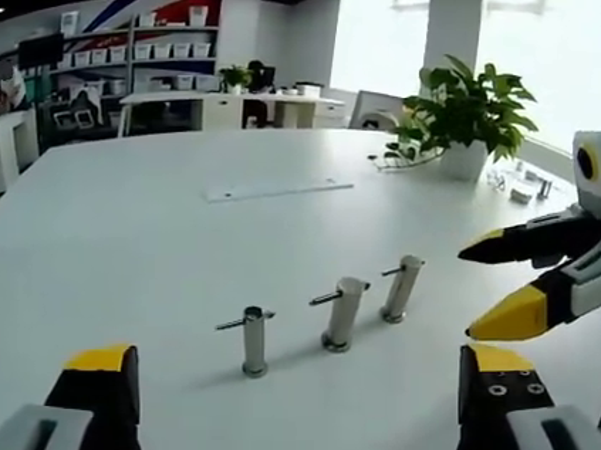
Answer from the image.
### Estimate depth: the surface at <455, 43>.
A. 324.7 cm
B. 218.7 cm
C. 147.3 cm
B

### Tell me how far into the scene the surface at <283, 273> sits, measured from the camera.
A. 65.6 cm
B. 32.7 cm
B

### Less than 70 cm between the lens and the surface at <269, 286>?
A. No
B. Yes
B

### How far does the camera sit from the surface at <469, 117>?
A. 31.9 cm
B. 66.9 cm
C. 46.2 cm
B

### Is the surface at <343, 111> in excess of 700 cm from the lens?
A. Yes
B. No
B

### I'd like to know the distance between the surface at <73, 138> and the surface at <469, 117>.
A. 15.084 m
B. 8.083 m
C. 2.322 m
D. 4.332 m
D

